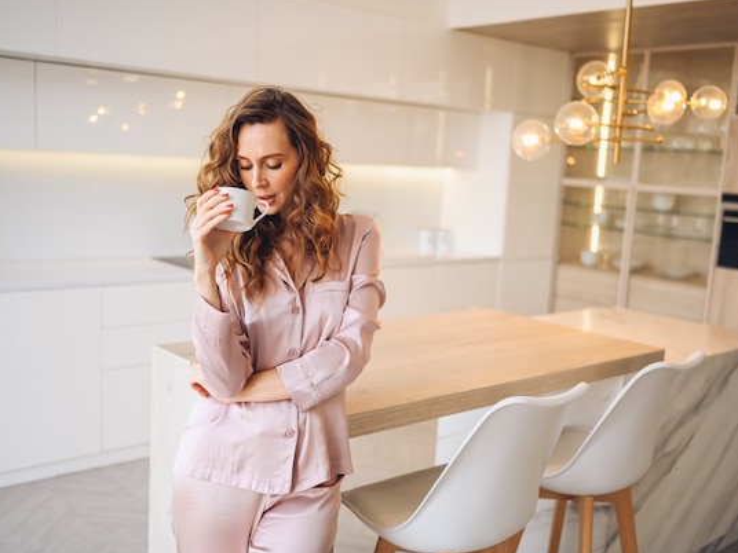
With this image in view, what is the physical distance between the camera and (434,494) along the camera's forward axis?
183 cm

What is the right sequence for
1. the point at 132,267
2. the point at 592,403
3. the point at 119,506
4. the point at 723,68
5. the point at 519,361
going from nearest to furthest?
1. the point at 519,361
2. the point at 592,403
3. the point at 119,506
4. the point at 132,267
5. the point at 723,68

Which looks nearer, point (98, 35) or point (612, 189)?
point (98, 35)

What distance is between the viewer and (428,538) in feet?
6.15

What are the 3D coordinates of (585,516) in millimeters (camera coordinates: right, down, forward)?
(611, 677, 2370)

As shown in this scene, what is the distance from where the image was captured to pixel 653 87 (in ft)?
16.8

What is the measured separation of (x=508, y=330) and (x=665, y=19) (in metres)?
2.31

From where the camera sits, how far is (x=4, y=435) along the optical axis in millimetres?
3489

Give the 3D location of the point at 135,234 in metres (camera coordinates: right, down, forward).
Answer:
(-1.21, -0.22, 4.39)

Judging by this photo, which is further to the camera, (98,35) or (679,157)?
(679,157)

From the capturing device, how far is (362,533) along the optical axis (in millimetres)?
3267

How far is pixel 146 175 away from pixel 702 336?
2807 millimetres

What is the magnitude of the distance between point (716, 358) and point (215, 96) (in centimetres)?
258

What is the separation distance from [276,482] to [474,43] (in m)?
3.90

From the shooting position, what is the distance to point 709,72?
4946 mm

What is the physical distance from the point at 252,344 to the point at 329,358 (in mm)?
157

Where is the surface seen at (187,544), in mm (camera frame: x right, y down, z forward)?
(-353, 522, 1642)

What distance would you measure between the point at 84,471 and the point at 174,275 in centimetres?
95

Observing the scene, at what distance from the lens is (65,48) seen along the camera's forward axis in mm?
3503

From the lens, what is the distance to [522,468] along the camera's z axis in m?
1.89

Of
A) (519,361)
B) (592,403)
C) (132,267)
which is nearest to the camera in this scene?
(519,361)

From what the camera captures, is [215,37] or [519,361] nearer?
[519,361]

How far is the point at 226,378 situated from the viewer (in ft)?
5.08
